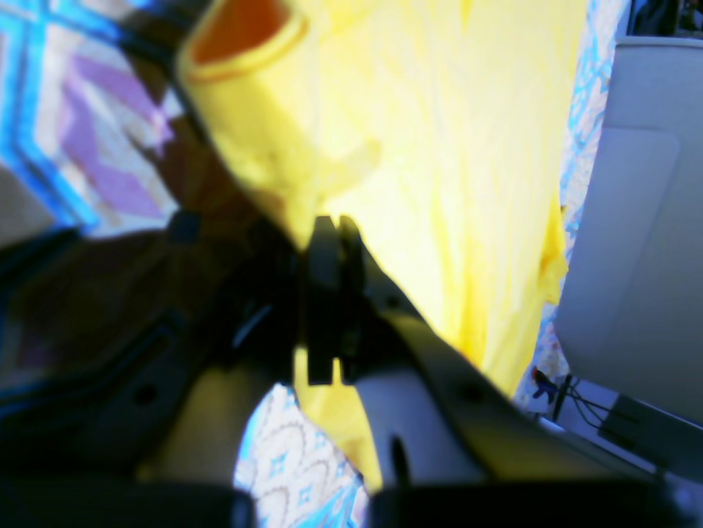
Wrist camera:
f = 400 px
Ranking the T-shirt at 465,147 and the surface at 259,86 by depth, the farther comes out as the T-shirt at 465,147.
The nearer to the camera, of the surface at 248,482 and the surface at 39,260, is the surface at 39,260.
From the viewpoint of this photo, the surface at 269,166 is 10.1 cm away.
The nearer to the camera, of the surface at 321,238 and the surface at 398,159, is the surface at 321,238.
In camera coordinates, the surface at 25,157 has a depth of 6.4 cm.
